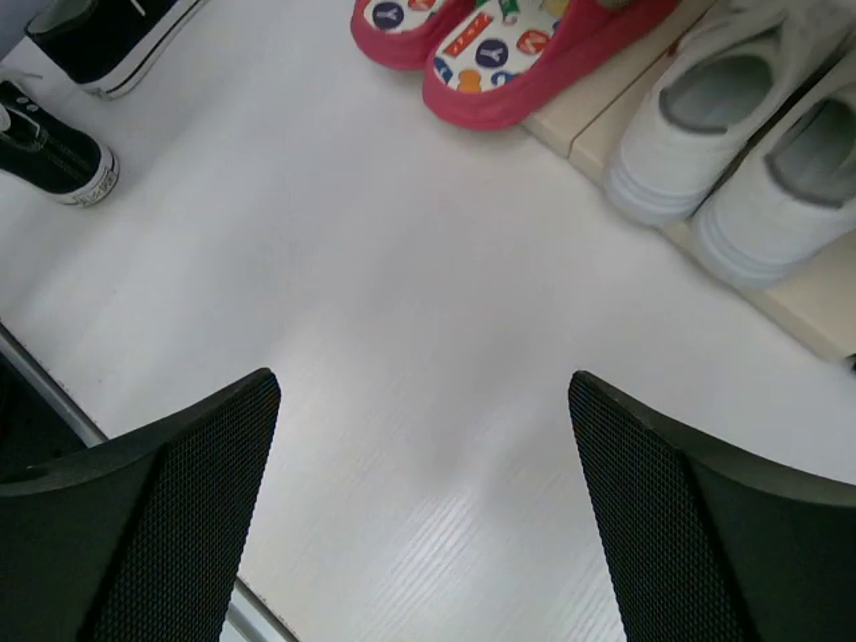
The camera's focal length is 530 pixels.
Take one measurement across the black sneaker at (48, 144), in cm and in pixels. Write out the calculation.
Real size: about 5.8 cm
Opposite edges: (24, 179), (63, 124)
Apparent size = sqrt((63 - 24)^2 + (179 - 124)^2) = 67 px
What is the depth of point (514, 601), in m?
0.34
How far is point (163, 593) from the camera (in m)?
0.09
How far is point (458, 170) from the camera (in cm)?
41.9
